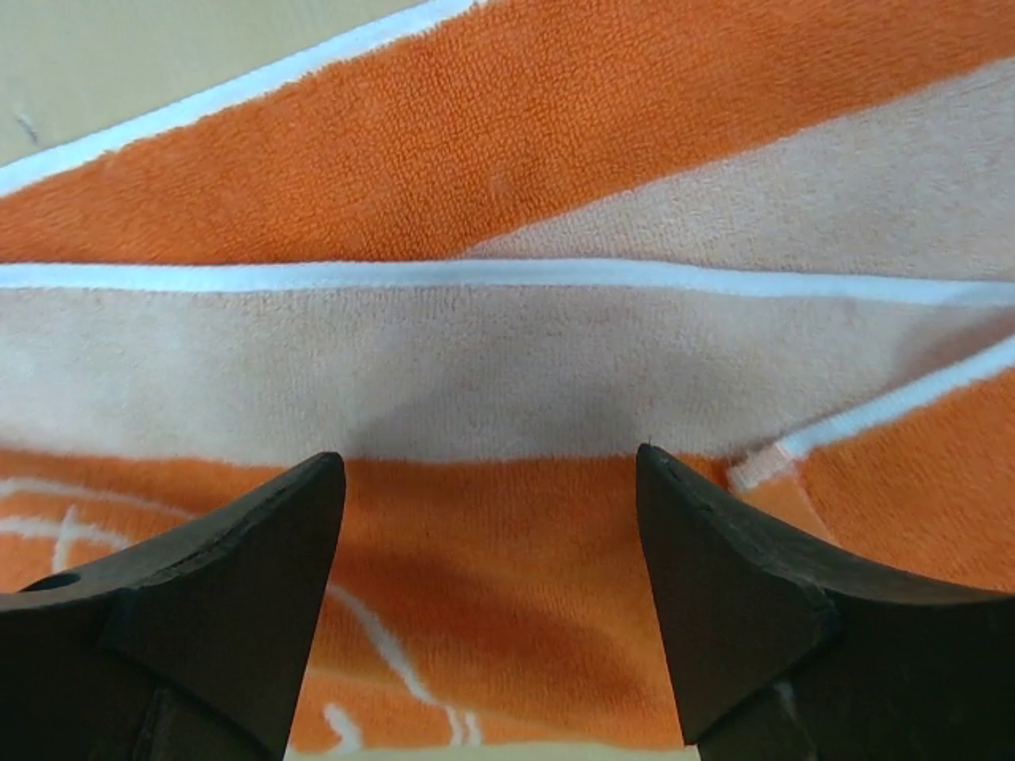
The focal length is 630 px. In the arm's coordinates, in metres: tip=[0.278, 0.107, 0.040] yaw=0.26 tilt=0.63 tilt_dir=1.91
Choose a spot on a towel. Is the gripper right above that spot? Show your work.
Towel: pixel (478, 249)
Going straight down, the gripper lands at: (493, 448)
Gap right in the picture ≈ -0.003 m
Gap up in the picture ≈ 0.050 m
Picture right, in the arm's axes = (cos(yaw), sin(yaw)) = (cos(0.26), sin(0.26)) = (0.966, 0.257)
Picture up, in the arm's axes = (-sin(yaw), cos(yaw)) = (-0.257, 0.966)
Move = gap right × picture right + gap up × picture up = -0.003 × (0.966, 0.257) + 0.050 × (-0.257, 0.966) = (-0.016, 0.048) m
New position = tip + move = (0.278, 0.107) + (-0.016, 0.048) = (0.262, 0.155) m
Distance to move = √((-0.016)² + 0.048²) = 0.051 m
Lined up (within 0.02 m)? 0.051 ≥ 0.02, so no
